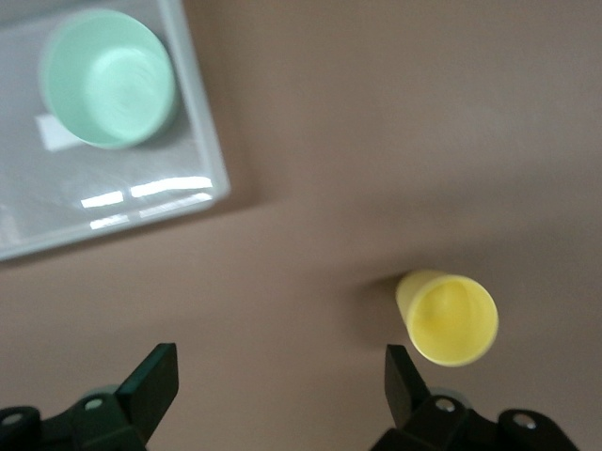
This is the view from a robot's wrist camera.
lateral gap from the gripper to the mint-green round bowl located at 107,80 (m) ... left by 0.191
lateral gap from the gripper to the cup located at 448,312 (m) ... right by 0.157
the cup located at 448,312 forward offset from the jaw tips along the gripper's pointing direction (m) ... 0.205
the mint-green round bowl vert. offset from the gripper's centerline, wrist cam (m) ... up by 0.197
